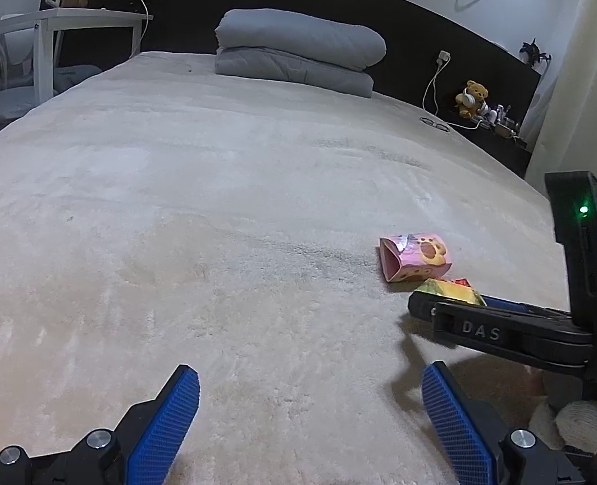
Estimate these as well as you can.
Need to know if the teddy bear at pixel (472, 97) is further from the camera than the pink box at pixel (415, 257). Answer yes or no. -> Yes
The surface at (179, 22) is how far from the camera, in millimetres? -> About 1422 millimetres
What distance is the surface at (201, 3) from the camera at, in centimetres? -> About 138.2 centimetres
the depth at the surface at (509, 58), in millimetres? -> About 1701 millimetres
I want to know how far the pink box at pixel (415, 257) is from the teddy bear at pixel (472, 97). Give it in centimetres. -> About 194.9 centimetres
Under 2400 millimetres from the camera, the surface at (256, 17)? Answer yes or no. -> Yes
